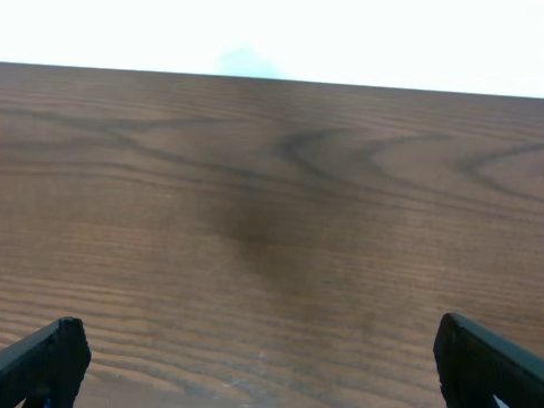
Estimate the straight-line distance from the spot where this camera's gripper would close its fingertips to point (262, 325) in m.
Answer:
0.255

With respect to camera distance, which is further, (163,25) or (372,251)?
(163,25)

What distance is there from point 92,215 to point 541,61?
1.639 feet

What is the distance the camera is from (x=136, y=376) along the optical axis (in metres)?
0.317

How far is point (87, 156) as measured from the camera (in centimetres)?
41.0

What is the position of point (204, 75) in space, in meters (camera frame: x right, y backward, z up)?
(-0.086, -0.460, 0.162)

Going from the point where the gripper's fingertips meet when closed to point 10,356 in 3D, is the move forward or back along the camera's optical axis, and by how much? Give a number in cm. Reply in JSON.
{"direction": "back", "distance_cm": 2.7}

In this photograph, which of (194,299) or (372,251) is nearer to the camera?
(194,299)

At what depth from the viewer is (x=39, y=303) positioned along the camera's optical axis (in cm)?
34.1

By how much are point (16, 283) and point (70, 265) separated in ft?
0.180

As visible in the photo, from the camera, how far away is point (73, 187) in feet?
1.291

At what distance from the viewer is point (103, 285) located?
1.148 feet

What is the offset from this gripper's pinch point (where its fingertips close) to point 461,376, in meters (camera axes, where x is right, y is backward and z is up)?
(0.049, 0.009, -0.006)

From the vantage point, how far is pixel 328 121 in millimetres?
433

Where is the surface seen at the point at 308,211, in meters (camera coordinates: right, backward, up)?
(0.038, -0.385, -0.008)

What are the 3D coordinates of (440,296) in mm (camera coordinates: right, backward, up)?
(157, -352, -87)

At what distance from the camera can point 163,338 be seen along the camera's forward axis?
0.331 meters

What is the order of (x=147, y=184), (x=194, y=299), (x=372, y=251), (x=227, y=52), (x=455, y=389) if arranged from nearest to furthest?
(x=455, y=389)
(x=194, y=299)
(x=372, y=251)
(x=147, y=184)
(x=227, y=52)

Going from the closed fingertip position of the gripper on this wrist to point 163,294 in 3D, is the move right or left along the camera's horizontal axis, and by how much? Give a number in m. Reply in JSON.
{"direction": "left", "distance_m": 0.098}

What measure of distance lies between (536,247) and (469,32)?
223mm

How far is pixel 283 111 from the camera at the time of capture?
438 millimetres

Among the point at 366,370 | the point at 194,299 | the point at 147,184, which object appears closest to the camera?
the point at 366,370

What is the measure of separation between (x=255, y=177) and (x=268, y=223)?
2.19 inches

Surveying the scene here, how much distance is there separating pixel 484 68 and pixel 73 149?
1.547 feet

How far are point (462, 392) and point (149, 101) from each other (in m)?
0.440

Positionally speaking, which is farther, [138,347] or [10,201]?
[10,201]

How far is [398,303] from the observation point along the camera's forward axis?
0.348 meters
